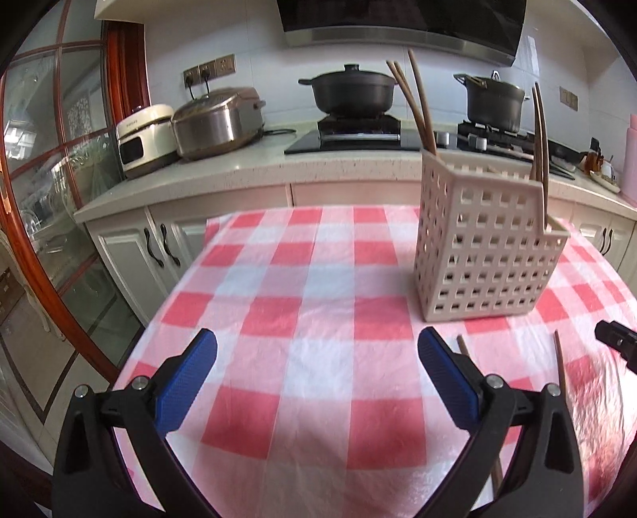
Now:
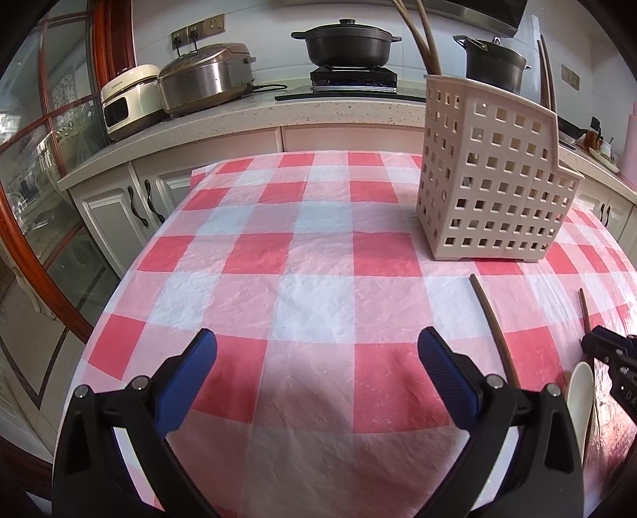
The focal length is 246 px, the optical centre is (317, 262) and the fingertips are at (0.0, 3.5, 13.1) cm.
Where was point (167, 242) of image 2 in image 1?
[187, 297]
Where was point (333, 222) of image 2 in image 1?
[337, 286]
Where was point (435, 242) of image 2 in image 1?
[426, 307]
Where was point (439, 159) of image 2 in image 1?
[431, 235]
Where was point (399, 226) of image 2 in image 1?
[397, 289]
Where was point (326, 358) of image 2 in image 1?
[327, 411]
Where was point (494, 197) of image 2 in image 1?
[480, 269]
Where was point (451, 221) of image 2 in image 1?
[440, 292]
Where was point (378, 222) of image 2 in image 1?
[377, 286]
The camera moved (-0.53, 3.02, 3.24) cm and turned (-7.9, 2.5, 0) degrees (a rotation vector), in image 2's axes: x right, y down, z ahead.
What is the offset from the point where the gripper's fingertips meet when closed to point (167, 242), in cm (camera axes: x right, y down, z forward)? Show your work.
Same point in image 1: (187, 297)
Lens distortion: too large to triangulate
Estimated depth ~ 24.9 cm
Right of the camera ~ -17.7 cm
Down from the camera ~ -2.4 cm
From the fingertips = (right, down, depth) - fingertips = (-17.7, -2.4, 24.9) - (0.0, 3.5, 13.1) = (-17.7, -5.9, 11.8) cm
Between the fingers? no
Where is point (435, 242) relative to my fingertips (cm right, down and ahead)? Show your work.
Same point in image 1: (426, 307)
Lens distortion: too large to triangulate
Estimated depth ~ 18.9 cm
Right of the camera ~ 9.8 cm
Down from the camera ~ -1.7 cm
From the fingertips = (right, down, depth) - fingertips = (9.8, -1.7, 18.9) - (0.0, 3.5, 13.1) = (9.8, -5.2, 5.8) cm
Between the fingers? no
